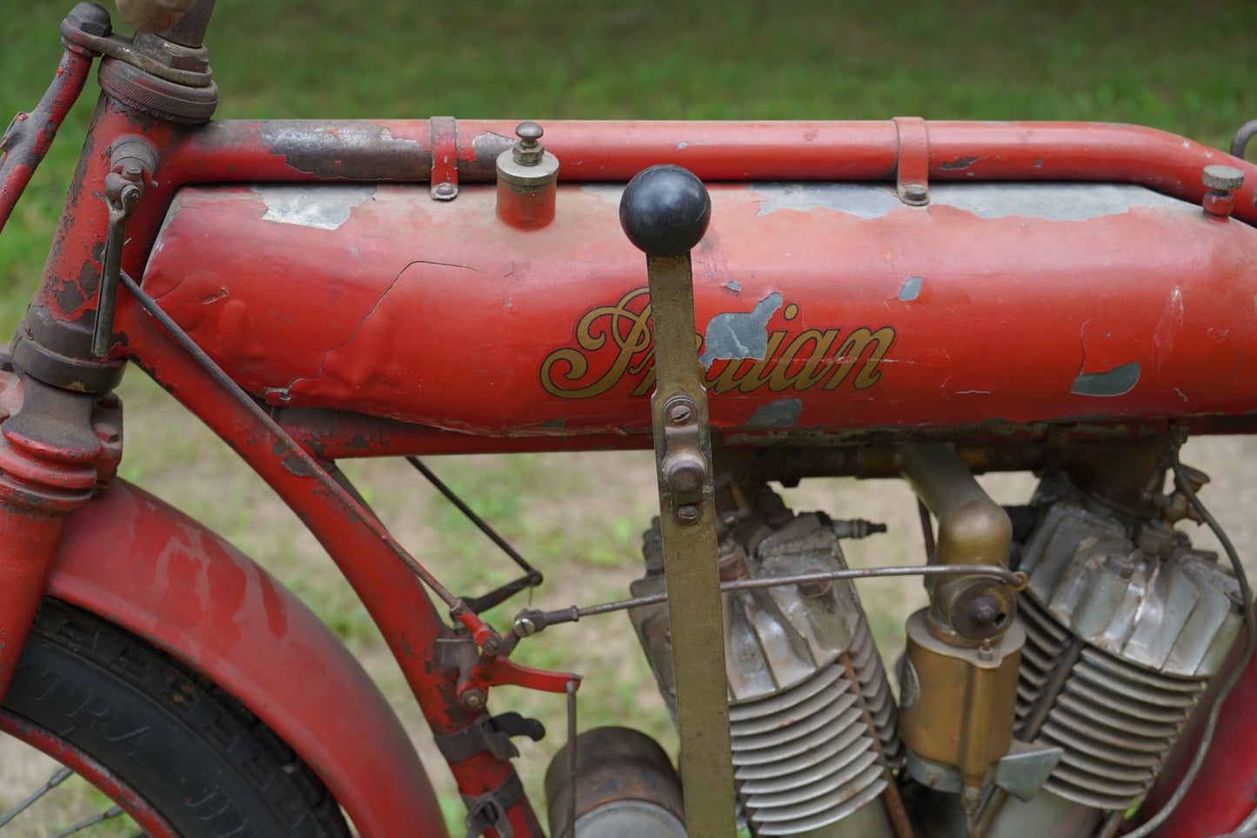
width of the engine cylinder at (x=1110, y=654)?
~11.2 cm
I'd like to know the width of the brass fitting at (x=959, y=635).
~6.6 cm
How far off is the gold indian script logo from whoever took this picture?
~90.5 cm
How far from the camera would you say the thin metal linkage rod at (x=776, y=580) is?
~94.7 cm
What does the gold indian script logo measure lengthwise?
~17.7 cm
